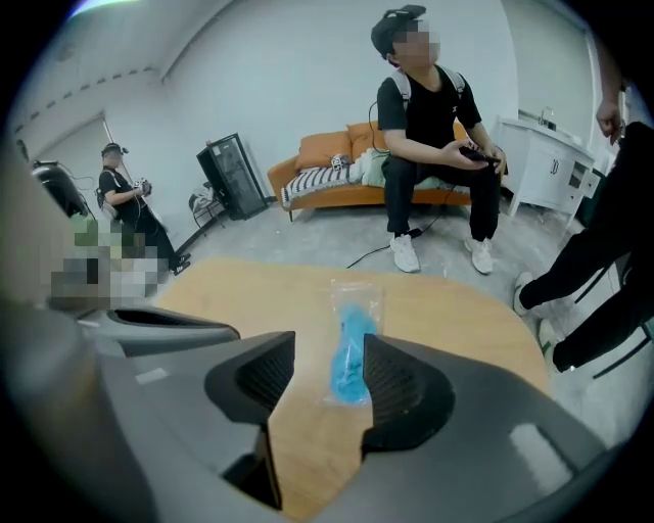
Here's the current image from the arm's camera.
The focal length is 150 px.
Distance of the spot at (370, 289) relative to the orange sofa at (323, 149)? I need it in meters. Tell me briefly.
About 1.365 metres apart.
Distance of the spot at (266, 257) relative to the spot at (461, 290)? I need it in meters. Tell me briefly.
About 1.207 metres apart.
Distance of the spot at (424, 306) relative to the spot at (253, 207)? I need it in meters. Tell me briefly.
About 2.175 metres apart.
Distance of the spot at (399, 297) relative to the spot at (248, 286)? I need it in meters. Tell me briefly.
About 0.296 metres apart.
I'd like the distance from the camera to the orange sofa at (323, 149). I need it in meters. Tell me briefly.
1.158 metres from the camera.
which one closer to camera, the spot at (370, 289) or the spot at (424, 306)? Answer in a sentence.
The spot at (424, 306) is the nearer one.
What's the range from the camera to the spot at (248, 286)? I need it in meters. Answer in a sentence.
I'd say 0.308 metres.
